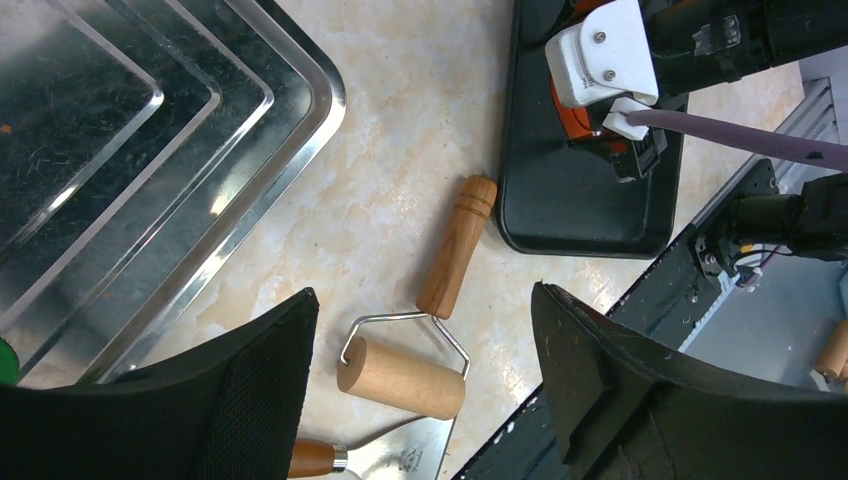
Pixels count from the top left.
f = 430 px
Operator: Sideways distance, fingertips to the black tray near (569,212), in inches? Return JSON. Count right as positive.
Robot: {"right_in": 5.3}
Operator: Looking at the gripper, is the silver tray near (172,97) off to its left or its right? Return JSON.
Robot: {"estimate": "left"}
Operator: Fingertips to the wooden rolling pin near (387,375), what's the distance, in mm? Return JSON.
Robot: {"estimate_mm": 171}
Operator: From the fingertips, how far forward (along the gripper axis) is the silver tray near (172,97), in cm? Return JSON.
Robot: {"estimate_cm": 14.9}
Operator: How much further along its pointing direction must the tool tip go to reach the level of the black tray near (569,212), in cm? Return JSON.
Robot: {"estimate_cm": 21.3}
